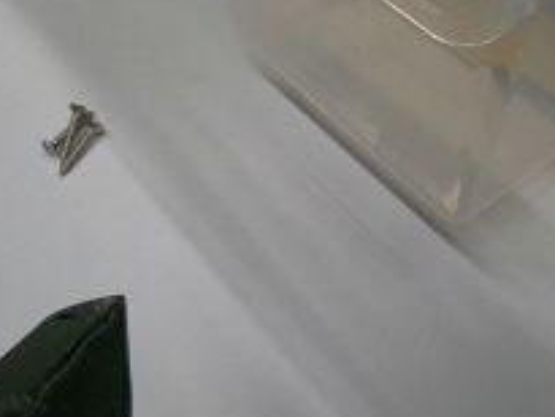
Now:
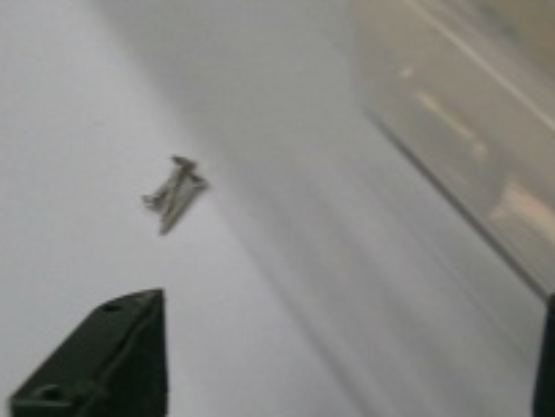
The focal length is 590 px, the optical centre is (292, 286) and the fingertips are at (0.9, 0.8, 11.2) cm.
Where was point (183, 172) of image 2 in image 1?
[81, 120]
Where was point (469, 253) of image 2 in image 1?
[368, 195]
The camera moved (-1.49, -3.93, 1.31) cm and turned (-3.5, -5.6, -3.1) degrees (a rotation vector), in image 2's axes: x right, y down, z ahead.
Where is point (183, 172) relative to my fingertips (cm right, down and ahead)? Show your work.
Same point in image 1: (81, 120)
Lens distortion: small
With the camera's turn undone = (81, 120) rotated by (3.5, 5.6, 3.1) degrees = (151, 76)
Disparity in y = 76 − 172 = -96 px
Pixels from centre = 76 − 286 = -210 px
Depth = (focal length × move down − pixels from centre × move ahead) / disparity = (590 × (-3.93) − (-210) × 1.31) / (-96) = (-2318.7 − (-275.1)) / (-96) = -2043.6 / (-96) = 21.3 cm
Right of the camera = (x − centre x) × depth / focal length = (183 − 292) × 21.3 / 590 = -3.9 cm
Down from the camera = (y − centre y) × depth / focal length = (172 − 286) × 21.3 / 590 = -4.1 cm
Offset = (right, down, depth) − fingertips = (-3.9, -4.1, 21.3) − (0.9, 0.8, 11.2) = (-4.8, -4.9, 10.1) cm
Between the fingers? no
